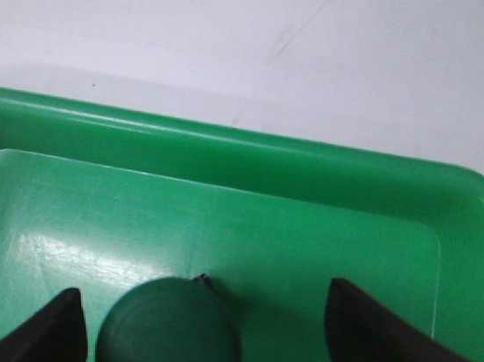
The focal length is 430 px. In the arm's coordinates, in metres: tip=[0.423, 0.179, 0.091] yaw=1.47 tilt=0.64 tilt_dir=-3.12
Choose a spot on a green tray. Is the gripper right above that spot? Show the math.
Green tray: pixel (275, 215)
Spot straight below the gripper: (210, 316)
Gap right in the picture ≈ 0.025 m
Gap up in the picture ≈ 0.042 m
Picture right, in the arm's axes = (cos(yaw), sin(yaw)) = (cos(1.47), sin(1.47)) = (0.101, 0.995)
Picture up, in the arm's axes = (-sin(yaw), cos(yaw)) = (-0.995, 0.101)
Move = gap right · picture right + gap up · picture up = 0.025 · (0.101, 0.995) + 0.042 · (-0.995, 0.101) = (-0.039, 0.029) m
Goal = tip + move = (0.423, 0.179) + (-0.039, 0.029) = (0.384, 0.208) m
Length of the move = √((-0.039)² + 0.029²) = 0.049 m
Lined up (within 0.02 m)? 0.049 ≥ 0.02, so no
